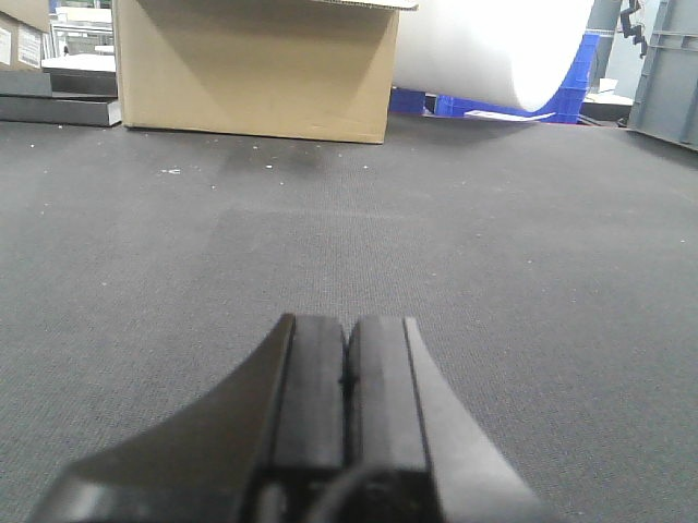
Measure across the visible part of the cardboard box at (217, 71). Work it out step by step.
True size ≈ 43.7 cm
Edges: (118, 71), (392, 71)
Size in the image = 392 − 118 = 274 px
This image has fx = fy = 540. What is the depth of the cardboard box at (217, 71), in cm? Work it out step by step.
Distance from the camera = focal length × true size / size in the image = 540 × 43.7 / 274 = 86.1 cm
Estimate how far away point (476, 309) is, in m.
0.43
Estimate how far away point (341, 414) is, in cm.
8.3
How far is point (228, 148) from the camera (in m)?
0.83
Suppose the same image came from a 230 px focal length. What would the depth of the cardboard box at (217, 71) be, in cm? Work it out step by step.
Distance from the camera = focal length × true size / size in the image = 230 × 43.7 / 274 = 36.7 cm
